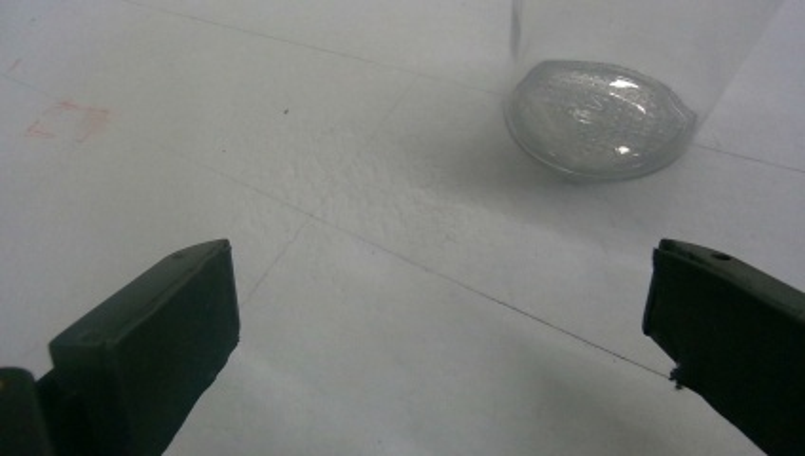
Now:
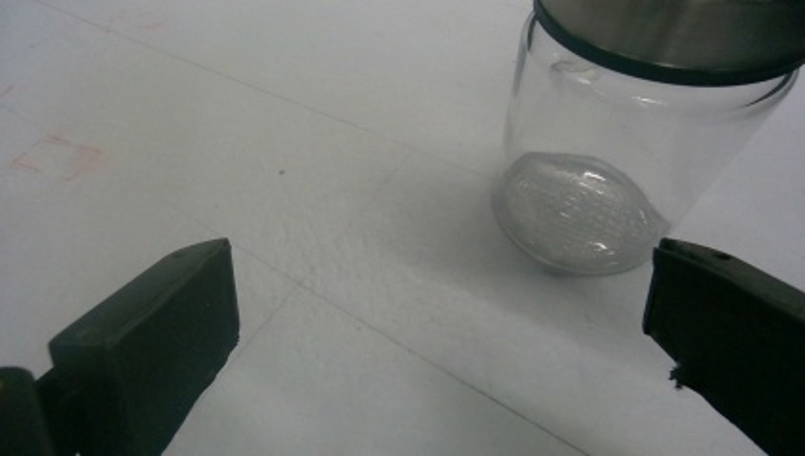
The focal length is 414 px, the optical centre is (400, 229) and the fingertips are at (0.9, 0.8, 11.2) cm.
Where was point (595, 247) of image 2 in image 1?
[618, 151]
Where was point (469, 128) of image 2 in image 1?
[475, 46]
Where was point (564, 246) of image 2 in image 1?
[585, 153]
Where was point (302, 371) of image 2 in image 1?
[320, 297]
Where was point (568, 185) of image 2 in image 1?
[585, 90]
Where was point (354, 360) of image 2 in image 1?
[370, 282]
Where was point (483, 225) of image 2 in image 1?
[496, 141]
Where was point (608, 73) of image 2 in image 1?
out of view
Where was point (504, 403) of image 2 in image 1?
[525, 312]
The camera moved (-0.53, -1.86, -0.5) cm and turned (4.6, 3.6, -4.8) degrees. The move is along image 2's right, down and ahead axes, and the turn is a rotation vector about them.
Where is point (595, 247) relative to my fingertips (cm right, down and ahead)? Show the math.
Match in image 1: (618, 151)
Lens distortion: small
Without the rotation = (618, 151) rotated by (-4.6, -3.6, 4.8) degrees = (588, 203)
Disparity in y = 203 - 247 = -44 px
Pixels from centre = 203 - 229 = -26 px
Depth = (focal length × move down - pixels from centre × move ahead) / disparity = (414 × (-1.86) - (-26) × (-0.5)) / (-44) = (-770.04 - 13) / (-44) = -783.04 / (-44) = 17.8 cm
Right of the camera = (x - centre x) × depth / focal length = (595 - 400) × 17.8 / 414 = 8.4 cm
Down from the camera = (y - centre y) × depth / focal length = (247 - 229) × 17.8 / 414 = 0.8 cm
Offset = (right, down, depth) - fingertips = (8.4, 0.8, 17.8) - (0.9, 0.8, 11.2) = (7.5, 0.0, 6.6) cm
Would the fingertips close on that exact spot? no
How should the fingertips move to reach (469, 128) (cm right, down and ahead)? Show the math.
Match in image 1: (475, 46)
Lens distortion: small
Without the rotation = (475, 46) rotated by (-4.6, -3.6, 4.8) degrees = (460, 92)
Disparity in y = 92 - 128 = -36 px
Pixels from centre = 92 - 229 = -137 px
Depth = (focal length × move down - pixels from centre × move ahead) / disparity = (414 × (-1.86) - (-137) × (-0.5)) / (-36) = (-770.04 - 68.5) / (-36) = -838.54 / (-36) = 23.3 cm
Right of the camera = (x - centre x) × depth / focal length = (469 - 400) × 23.3 / 414 = 3.9 cm
Down from the camera = (y - centre y) × depth / focal length = (128 - 229) × 23.3 / 414 = -5.7 cm
Offset = (right, down, depth) - fingertips = (3.9, -5.7, 23.3) - (0.9, 0.8, 11.2) = (3.0, -6.5, 12.1) cm
Would the fingertips close on that exact spot? no
